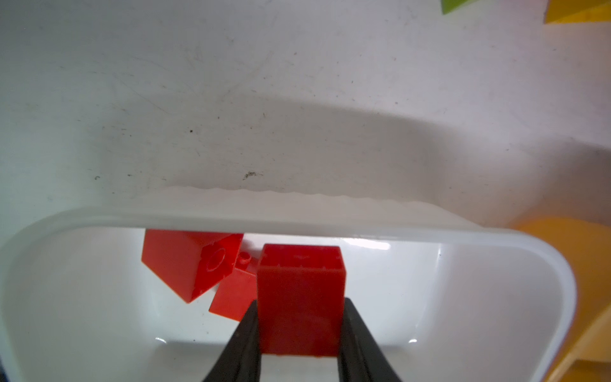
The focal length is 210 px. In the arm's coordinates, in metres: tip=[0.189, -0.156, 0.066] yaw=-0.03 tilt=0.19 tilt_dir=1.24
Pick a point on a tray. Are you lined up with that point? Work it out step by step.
Tray: pixel (396, 231)
Spot straight below the gripper: (299, 312)
Gap right in the picture ~ 0.035 m
Gap up in the picture ~ 0.039 m
Picture right, in the arm's axes = (cos(yaw), sin(yaw)) = (cos(-0.03), sin(-0.03)) = (1.000, -0.030)
Picture up, in the arm's axes = (-sin(yaw), cos(yaw)) = (0.030, 1.000)
Move = gap right * picture right + gap up * picture up = 0.035 * (1.000, -0.030) + 0.039 * (0.030, 1.000) = (0.036, 0.038) m
New position = tip + move = (0.189, -0.156) + (0.036, 0.038) = (0.225, -0.118) m
Length of the move = sqrt(0.036**2 + 0.038**2) = 0.052 m
Lined up (within 0.02 m)? 0.052 >= 0.02, so no
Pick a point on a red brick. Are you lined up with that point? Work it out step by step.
Red brick: pixel (299, 274)
Spot straight below the gripper: (299, 312)
Gap right in the picture ~ -0.001 m
Gap up in the picture ~ 0.026 m
Picture right, in the arm's axes = (cos(yaw), sin(yaw)) = (cos(-0.03), sin(-0.03)) = (1.000, -0.030)
Picture up, in the arm's axes = (-sin(yaw), cos(yaw)) = (0.030, 1.000)
Move = gap right * picture right + gap up * picture up = -0.001 * (1.000, -0.030) + 0.026 * (0.030, 1.000) = (0.000, 0.026) m
New position = tip + move = (0.189, -0.156) + (0.000, 0.026) = (0.189, -0.130) m
Length of the move = sqrt(0.000**2 + 0.026**2) = 0.026 m
Lined up (within 0.02 m)? 0.026 >= 0.02, so no
